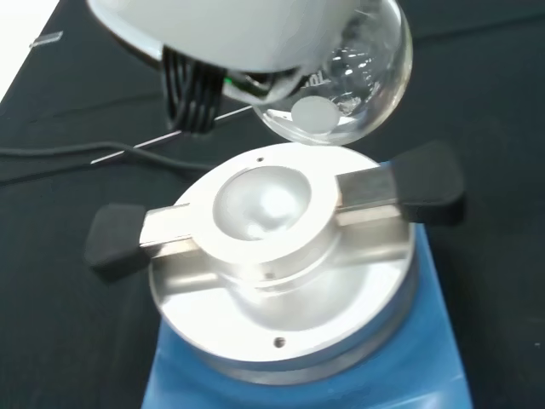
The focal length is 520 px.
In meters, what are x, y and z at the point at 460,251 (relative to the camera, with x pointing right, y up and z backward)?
(0.124, -0.031, -0.351)

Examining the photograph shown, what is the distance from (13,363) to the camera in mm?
371

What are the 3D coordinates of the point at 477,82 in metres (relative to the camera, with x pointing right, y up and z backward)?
(0.175, 0.107, -0.455)

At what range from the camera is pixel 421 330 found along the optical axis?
0.859 ft

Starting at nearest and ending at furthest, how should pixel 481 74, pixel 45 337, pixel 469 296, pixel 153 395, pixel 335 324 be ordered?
pixel 335 324 → pixel 153 395 → pixel 469 296 → pixel 45 337 → pixel 481 74

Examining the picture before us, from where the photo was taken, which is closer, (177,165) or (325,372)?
(325,372)

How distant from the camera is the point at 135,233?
0.268 m

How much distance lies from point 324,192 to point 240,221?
4.6 centimetres

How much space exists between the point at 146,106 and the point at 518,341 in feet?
1.333

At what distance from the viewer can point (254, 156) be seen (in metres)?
0.283

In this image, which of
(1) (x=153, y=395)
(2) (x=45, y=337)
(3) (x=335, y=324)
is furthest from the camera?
(2) (x=45, y=337)

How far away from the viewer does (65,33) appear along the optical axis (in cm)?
68.9

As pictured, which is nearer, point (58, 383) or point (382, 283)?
point (382, 283)

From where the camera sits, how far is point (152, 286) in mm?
272

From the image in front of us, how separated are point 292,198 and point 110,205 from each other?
9.9 centimetres

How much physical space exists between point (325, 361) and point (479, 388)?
0.109 meters

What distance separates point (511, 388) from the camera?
0.289 m

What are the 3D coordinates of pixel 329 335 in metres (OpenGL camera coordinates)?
(0.024, -0.058, -0.233)

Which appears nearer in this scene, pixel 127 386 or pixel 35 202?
pixel 127 386

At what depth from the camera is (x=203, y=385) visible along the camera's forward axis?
266 mm

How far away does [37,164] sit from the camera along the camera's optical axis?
517mm

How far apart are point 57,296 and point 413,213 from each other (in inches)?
11.35

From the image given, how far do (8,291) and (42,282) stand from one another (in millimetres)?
28
